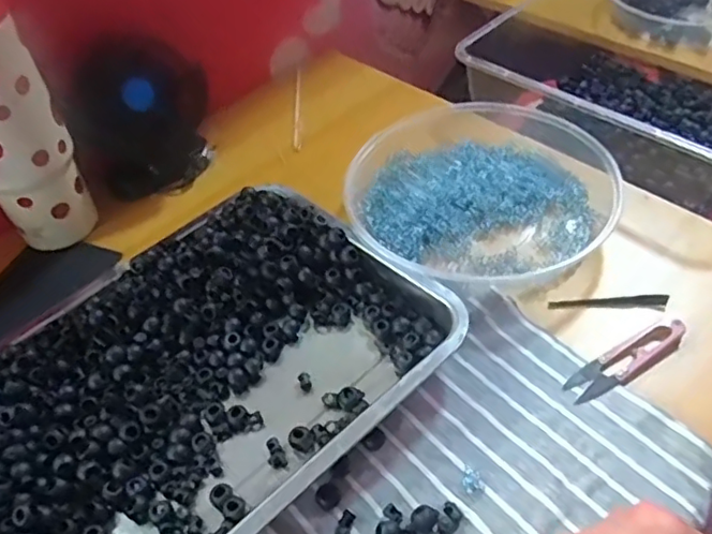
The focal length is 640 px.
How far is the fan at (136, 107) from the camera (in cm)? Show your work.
Edges: (131, 34), (131, 201)
Actual size across the view ≈ 16.0 cm
Apparent size = 201 - 34 = 167 px
Depth = focal length · actual size / apparent size = 640 · 16.0 / 167 = 61.3 cm
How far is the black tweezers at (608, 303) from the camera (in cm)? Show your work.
Edges: (548, 302), (668, 302)
Actual size across the view ≈ 9.2 cm
Apparent size = 668 - 548 = 120 px
Depth = focal length · actual size / apparent size = 640 · 9.2 / 120 = 49.1 cm
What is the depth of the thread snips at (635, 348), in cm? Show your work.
Edges: (566, 390), (680, 320)
Actual size across the view ≈ 9.6 cm
Apparent size = √((680 - 566)² + (390 - 320)²) = 134 px
Depth = focal length · actual size / apparent size = 640 · 9.6 / 134 = 45.9 cm
